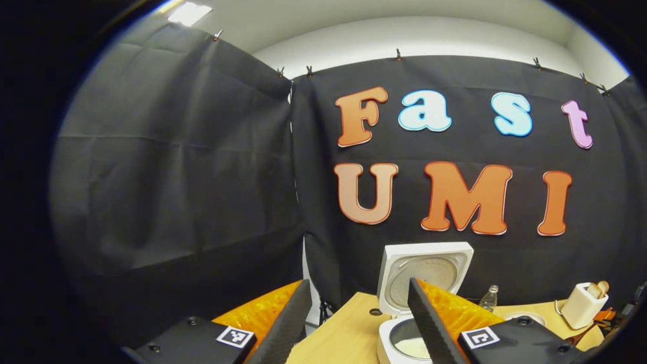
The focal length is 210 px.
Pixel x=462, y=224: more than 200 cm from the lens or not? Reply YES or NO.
NO
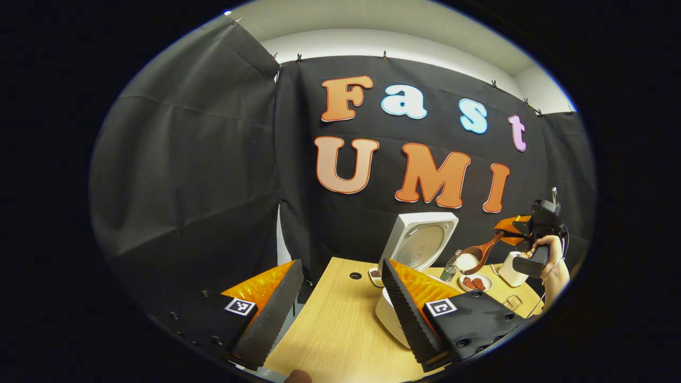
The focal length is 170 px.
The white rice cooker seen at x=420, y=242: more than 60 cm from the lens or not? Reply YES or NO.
NO
